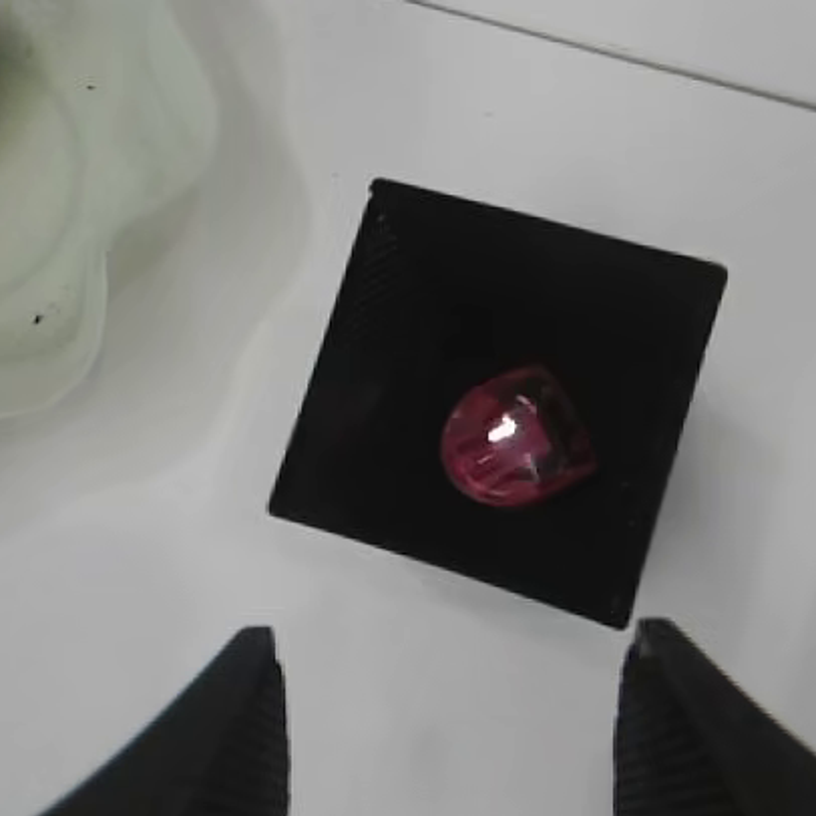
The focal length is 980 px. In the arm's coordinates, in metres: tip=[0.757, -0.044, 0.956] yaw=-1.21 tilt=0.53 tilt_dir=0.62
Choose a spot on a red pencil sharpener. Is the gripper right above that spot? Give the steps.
Red pencil sharpener: at (515, 441)
Spot straight below the gripper: (490, 606)
Error right in the picture ≈ 0.002 m
Error up in the picture ≈ 0.036 m
Picture right, in the arm's axes = (cos(yaw), sin(yaw)) = (cos(-1.21), sin(-1.21)) = (0.353, -0.936)
Picture up, in the arm's axes = (-sin(yaw), cos(yaw)) = (0.936, 0.353)
Move = error right × picture right + error up × picture up = 0.002 × (0.353, -0.936) + 0.036 × (0.936, 0.353) = (0.034, 0.011) m
Target = tip + move = (0.757, -0.044) + (0.034, 0.011) = (0.791, -0.033) m
Length of the move = √(0.034² + 0.011²) = 0.036 m
Lined up (within 0.02 m)? 0.036 ≥ 0.02, so no
